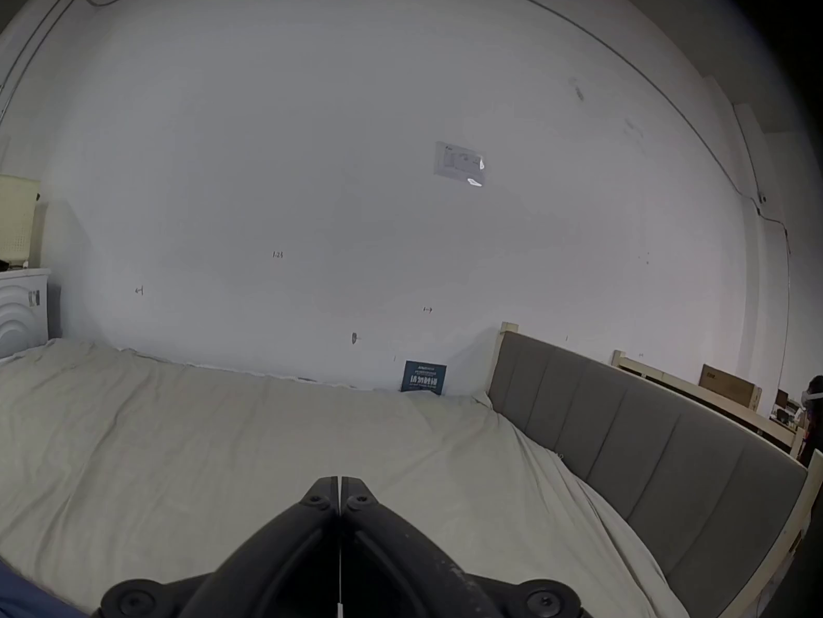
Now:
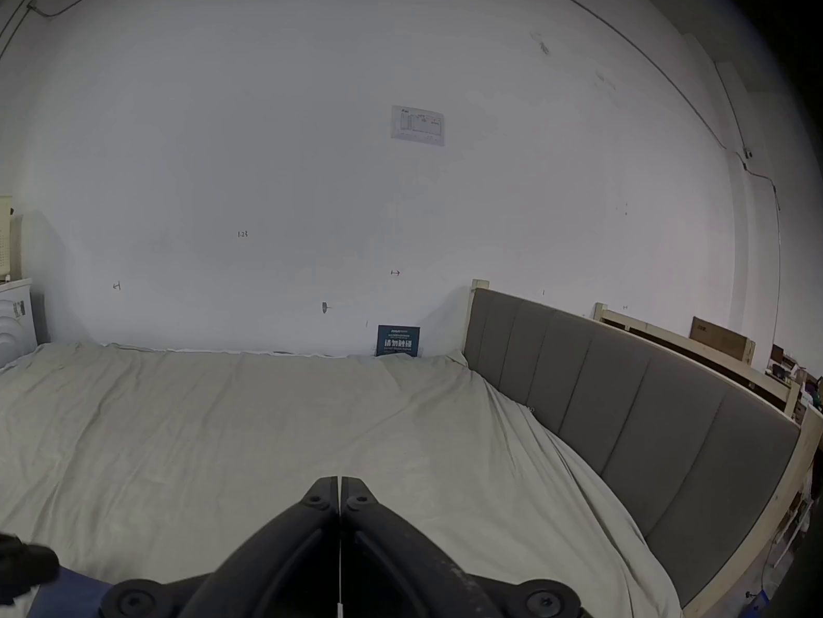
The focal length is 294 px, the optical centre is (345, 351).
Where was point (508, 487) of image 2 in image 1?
[543, 531]
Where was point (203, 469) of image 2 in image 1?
[235, 501]
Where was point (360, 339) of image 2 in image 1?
[387, 374]
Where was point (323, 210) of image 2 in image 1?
[362, 239]
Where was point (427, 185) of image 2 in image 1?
[465, 224]
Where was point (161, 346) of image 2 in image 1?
[180, 359]
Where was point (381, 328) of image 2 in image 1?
[408, 364]
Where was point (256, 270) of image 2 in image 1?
[288, 293]
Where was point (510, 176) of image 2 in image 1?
[544, 221]
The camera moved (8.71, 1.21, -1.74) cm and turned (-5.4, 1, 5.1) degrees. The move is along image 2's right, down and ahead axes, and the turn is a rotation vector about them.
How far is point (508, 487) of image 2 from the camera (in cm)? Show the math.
Same point in image 1: (543, 531)
Lens distortion: too large to triangulate
Depth ≈ 44.7 cm
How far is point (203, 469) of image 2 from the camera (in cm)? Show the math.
Same point in image 1: (235, 501)
Lens distortion: too large to triangulate
Depth ≈ 47.4 cm
